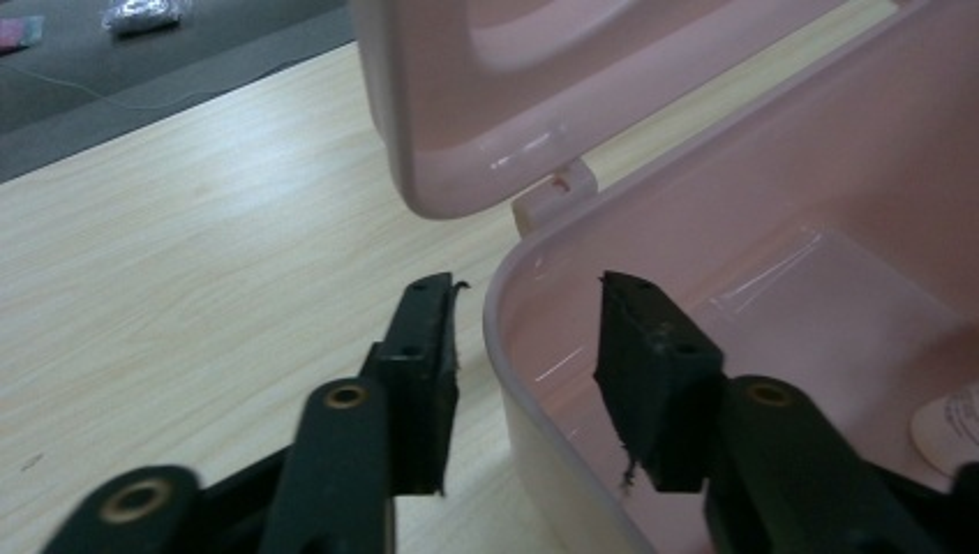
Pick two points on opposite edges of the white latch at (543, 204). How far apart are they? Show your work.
True size: about 2.0 cm
Endpoints: (516, 223), (590, 173)
Size in the image = sqrt((590 - 516)^2 + (223 - 173)^2) = 89 px
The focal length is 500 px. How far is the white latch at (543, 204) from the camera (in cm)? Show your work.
Distance = focal length * true size / size in the image = 500 * 2.0 / 89 = 11.2 cm
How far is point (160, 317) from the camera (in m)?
0.254
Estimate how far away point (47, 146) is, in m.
1.241
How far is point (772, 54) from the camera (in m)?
0.359
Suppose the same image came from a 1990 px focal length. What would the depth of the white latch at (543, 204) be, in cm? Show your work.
Distance = focal length * true size / size in the image = 1990 * 2.0 / 89 = 44.7 cm
